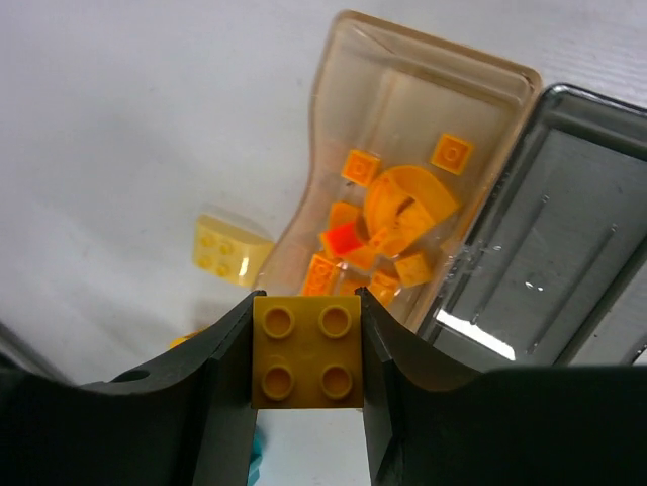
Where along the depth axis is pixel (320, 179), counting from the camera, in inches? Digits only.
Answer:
9.6
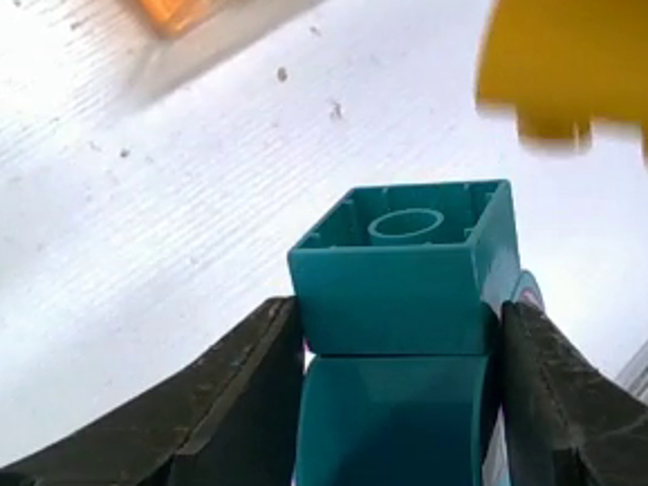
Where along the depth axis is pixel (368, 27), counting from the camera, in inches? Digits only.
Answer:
14.7
